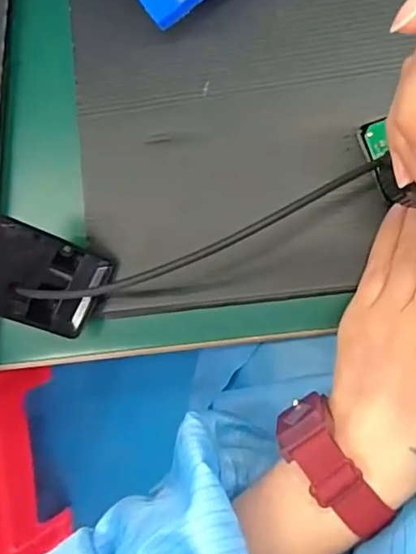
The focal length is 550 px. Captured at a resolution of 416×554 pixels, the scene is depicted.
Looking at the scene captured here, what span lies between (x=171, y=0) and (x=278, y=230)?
140mm

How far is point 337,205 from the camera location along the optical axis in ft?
1.01

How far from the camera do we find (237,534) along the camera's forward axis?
27.4cm

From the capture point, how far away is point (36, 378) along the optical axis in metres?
1.07

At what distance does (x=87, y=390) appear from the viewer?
3.641ft

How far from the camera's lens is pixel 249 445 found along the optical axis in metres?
0.34

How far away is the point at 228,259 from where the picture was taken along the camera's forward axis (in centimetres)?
32.3

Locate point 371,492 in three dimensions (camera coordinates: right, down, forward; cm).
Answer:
(7.5, 9.5, 26.4)

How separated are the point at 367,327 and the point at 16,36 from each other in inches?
10.79

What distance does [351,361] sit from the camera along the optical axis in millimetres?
277

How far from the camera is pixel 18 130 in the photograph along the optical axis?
349mm

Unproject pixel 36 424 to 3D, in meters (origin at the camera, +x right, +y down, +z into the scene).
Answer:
(-0.312, 0.260, 1.128)

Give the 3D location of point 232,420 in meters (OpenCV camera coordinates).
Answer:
(0.016, 0.079, 0.337)

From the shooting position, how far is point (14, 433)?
1036 millimetres
